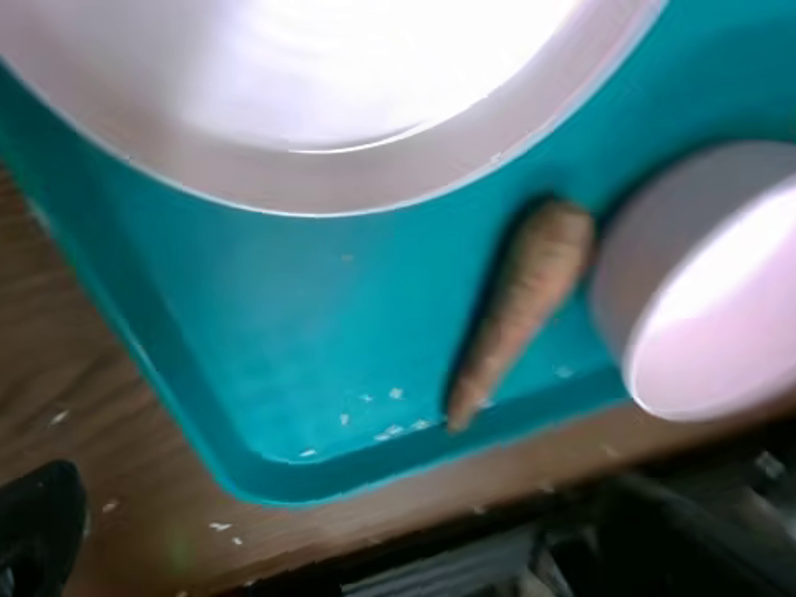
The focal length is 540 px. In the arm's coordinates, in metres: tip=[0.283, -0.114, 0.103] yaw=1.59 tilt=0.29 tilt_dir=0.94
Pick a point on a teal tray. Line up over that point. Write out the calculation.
Teal tray: at (284, 317)
Where the gripper would land: (265, 210)
Offset right in the image ≈ 0.004 m
Offset up in the image ≈ -0.047 m
Image right, in the arm's axes = (cos(yaw), sin(yaw)) = (cos(1.59), sin(1.59)) = (-0.019, 1.000)
Image up, in the arm's axes = (-sin(yaw), cos(yaw)) = (-1.000, -0.019)
Move = offset right × image right + offset up × image up = 0.004 × (-0.019, 1.000) + (-0.047) × (-1.000, -0.019) = (0.047, 0.005) m
Target = tip + move = (0.283, -0.114) + (0.047, 0.005) = (0.330, -0.109) m
Distance to move = √(0.047² + 0.005²) = 0.047 m
Already lined up (within 0.02 m)? 0.047 ≥ 0.02, so no
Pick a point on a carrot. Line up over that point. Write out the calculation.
Carrot: at (549, 249)
Where the gripper would land: (265, 210)
Offset right in the image ≈ 0.097 m
Offset up in the image ≈ -0.015 m
Image right, in the arm's axes = (cos(yaw), sin(yaw)) = (cos(1.59), sin(1.59)) = (-0.019, 1.000)
Image up, in the arm's axes = (-sin(yaw), cos(yaw)) = (-1.000, -0.019)
Move = offset right × image right + offset up × image up = 0.097 × (-0.019, 1.000) + (-0.015) × (-1.000, -0.019) = (0.013, 0.097) m
Target = tip + move = (0.283, -0.114) + (0.013, 0.097) = (0.296, -0.017) m
Distance to move = √(0.013² + 0.097²) = 0.098 m
Already lined up (within 0.02 m)? 0.098 ≥ 0.02, so no
